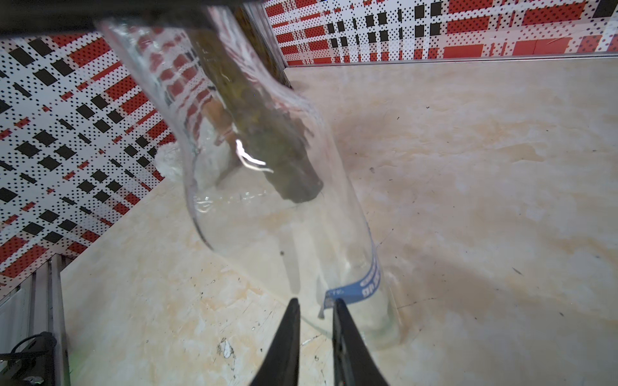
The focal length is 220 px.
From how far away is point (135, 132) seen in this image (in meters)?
0.52

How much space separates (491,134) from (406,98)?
150 millimetres

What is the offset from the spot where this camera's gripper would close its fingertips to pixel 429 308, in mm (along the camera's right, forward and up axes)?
(107, 101, -50)

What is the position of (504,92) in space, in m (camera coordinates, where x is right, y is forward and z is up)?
(0.287, 0.321, 0.135)

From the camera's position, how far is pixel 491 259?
0.20m

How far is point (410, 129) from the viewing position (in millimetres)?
340

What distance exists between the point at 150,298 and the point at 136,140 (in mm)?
383

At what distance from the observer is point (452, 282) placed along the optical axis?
20.3 centimetres

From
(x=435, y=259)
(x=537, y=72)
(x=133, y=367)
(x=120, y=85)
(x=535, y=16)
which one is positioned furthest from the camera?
(x=120, y=85)

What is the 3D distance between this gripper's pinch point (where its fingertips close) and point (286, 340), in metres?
0.02

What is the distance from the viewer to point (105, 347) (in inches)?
11.35

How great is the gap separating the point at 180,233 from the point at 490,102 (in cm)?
53.0

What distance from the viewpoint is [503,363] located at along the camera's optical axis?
161 mm

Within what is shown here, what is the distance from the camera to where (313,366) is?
19.9cm

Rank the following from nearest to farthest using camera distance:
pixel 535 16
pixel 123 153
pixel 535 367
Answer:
pixel 535 367
pixel 535 16
pixel 123 153

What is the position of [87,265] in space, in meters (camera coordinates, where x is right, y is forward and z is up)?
(-0.429, 0.415, -0.135)

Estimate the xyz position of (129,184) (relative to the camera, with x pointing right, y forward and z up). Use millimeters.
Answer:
(-448, 533, 12)

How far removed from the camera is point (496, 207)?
0.23 metres

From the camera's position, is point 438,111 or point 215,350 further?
point 438,111

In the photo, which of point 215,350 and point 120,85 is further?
point 120,85

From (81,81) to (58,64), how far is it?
0.04 m

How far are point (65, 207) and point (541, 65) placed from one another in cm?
91.2

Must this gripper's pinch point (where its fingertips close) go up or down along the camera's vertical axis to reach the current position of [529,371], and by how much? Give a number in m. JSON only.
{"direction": "down", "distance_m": 0.072}

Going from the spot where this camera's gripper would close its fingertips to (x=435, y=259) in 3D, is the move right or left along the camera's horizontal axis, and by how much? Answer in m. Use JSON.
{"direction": "right", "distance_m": 0.125}

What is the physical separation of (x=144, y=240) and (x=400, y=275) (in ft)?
1.44

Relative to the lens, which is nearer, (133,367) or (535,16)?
(133,367)

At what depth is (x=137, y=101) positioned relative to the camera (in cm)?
50.4
